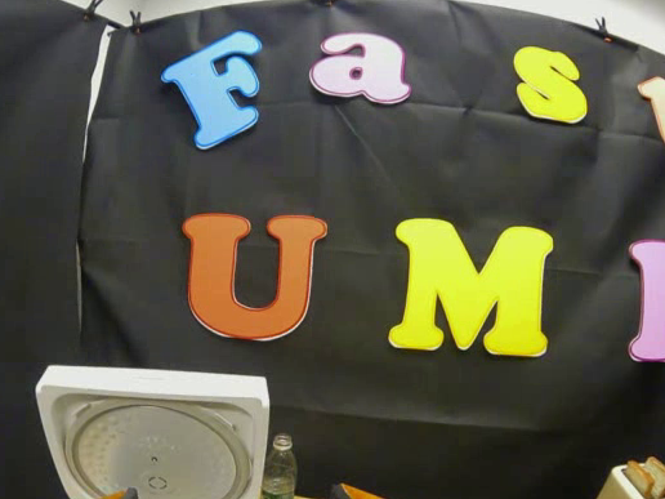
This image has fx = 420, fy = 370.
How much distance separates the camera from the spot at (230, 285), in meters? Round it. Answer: 0.86
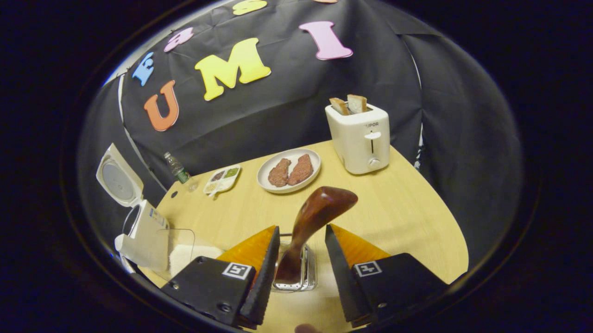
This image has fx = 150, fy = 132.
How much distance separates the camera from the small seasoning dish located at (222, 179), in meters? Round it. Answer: 0.55
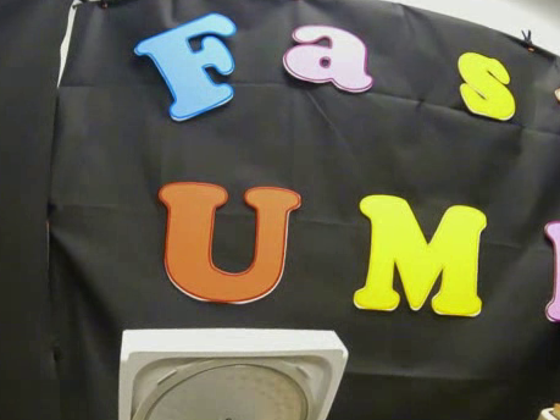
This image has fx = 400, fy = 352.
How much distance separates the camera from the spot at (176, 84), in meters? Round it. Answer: 0.92
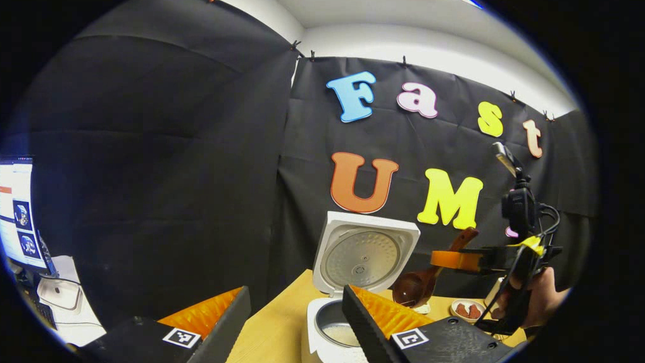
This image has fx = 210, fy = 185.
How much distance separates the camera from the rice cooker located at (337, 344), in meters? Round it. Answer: 0.24
